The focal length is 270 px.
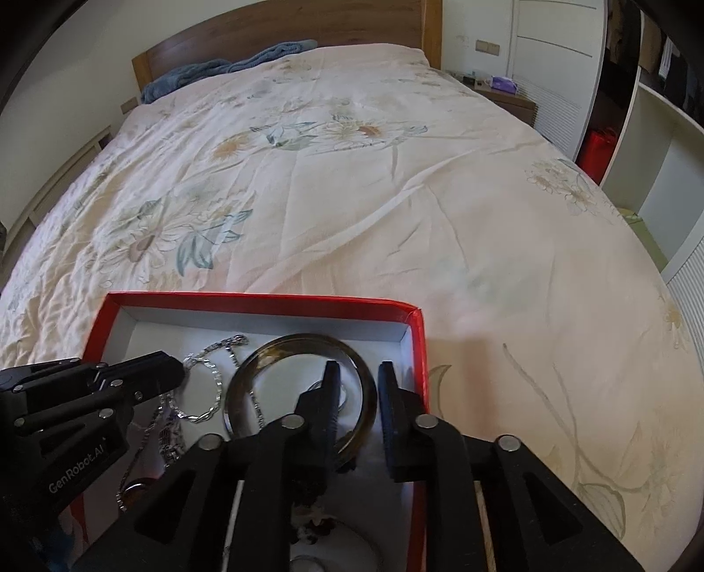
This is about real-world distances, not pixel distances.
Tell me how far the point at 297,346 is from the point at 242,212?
0.137 metres

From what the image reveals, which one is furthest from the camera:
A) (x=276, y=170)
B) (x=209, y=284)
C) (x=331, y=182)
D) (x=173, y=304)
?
(x=276, y=170)

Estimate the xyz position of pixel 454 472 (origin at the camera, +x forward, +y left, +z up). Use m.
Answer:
(0.055, -0.024, -0.043)

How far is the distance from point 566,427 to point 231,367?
0.624 ft

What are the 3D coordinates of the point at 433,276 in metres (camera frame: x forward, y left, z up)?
(0.159, -0.045, 0.014)

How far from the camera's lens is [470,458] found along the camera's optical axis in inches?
2.52

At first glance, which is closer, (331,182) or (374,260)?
(374,260)

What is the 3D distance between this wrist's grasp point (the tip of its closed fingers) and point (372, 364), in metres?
0.010

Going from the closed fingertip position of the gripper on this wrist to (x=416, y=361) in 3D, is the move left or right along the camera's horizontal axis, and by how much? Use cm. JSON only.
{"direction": "right", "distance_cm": 2.3}

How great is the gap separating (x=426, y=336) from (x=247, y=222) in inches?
6.27

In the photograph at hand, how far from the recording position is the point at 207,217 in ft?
0.698

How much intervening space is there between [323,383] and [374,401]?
3.1cm

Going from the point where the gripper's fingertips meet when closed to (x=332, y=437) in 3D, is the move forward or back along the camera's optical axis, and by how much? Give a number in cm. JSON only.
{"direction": "back", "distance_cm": 5.3}

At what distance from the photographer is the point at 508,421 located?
111 mm

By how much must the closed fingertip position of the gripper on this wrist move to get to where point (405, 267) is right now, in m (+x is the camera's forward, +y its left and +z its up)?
(0.036, -0.027, 0.056)

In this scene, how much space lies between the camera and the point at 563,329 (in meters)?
0.130

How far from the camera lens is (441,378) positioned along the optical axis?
0.129 m

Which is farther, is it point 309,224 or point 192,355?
point 309,224

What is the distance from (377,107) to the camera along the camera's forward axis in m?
0.377

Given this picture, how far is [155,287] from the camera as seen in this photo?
0.170m

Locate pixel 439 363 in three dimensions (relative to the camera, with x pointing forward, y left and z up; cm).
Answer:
(13.3, -4.2, -3.3)

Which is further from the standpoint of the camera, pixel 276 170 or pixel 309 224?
pixel 276 170

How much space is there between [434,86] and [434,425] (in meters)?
0.783

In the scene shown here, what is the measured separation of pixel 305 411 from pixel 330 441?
0.049 ft

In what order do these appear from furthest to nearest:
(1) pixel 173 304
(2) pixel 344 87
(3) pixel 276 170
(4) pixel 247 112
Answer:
(2) pixel 344 87 > (4) pixel 247 112 > (3) pixel 276 170 > (1) pixel 173 304

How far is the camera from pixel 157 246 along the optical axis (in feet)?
0.653

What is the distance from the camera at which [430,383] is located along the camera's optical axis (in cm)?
12.9
